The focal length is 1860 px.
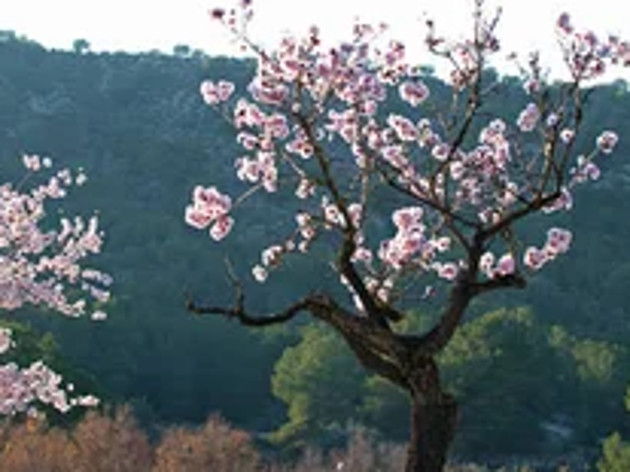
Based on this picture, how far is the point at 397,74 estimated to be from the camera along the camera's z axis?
8837 millimetres

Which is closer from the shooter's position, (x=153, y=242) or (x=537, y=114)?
(x=537, y=114)

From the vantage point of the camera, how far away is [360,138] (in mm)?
9053

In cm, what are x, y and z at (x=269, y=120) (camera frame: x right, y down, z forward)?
(-22, -55, 881)

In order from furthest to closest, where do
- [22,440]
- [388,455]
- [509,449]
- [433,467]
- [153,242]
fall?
[153,242] > [509,449] > [388,455] > [22,440] > [433,467]

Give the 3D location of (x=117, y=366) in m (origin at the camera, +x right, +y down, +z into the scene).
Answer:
(-4.57, 3.02, 42.85)

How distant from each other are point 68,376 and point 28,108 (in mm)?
30855

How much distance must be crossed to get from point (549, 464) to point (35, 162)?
30.6 metres

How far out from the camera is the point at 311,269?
162 feet

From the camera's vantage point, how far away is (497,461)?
4174 cm

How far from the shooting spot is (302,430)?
40.1m

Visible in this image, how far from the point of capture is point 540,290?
52.5 metres

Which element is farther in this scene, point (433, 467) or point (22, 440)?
point (22, 440)

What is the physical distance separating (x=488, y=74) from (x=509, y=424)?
108 feet

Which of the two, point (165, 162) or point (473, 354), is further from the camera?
point (165, 162)

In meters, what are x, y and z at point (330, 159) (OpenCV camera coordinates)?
(0.07, -0.35, 8.59)

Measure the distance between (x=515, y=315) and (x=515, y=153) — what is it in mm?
34287

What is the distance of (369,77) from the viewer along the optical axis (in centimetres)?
879

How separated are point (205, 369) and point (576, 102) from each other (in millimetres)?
37518

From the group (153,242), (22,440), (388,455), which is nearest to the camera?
(22,440)

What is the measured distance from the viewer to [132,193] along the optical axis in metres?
56.4

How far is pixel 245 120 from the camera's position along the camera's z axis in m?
8.87

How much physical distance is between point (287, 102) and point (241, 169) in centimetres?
81
